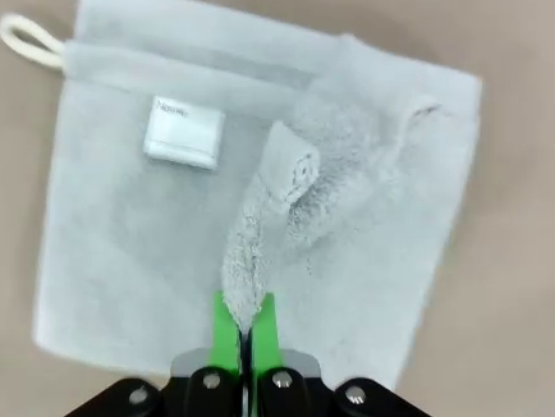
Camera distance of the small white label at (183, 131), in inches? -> 7.9 inches
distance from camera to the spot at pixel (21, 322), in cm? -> 21.9 centimeters
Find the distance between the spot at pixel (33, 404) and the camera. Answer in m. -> 0.237 meters
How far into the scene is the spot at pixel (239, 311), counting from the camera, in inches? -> 5.2 inches
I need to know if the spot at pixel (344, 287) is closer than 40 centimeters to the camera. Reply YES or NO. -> YES
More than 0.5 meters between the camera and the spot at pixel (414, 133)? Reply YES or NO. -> NO
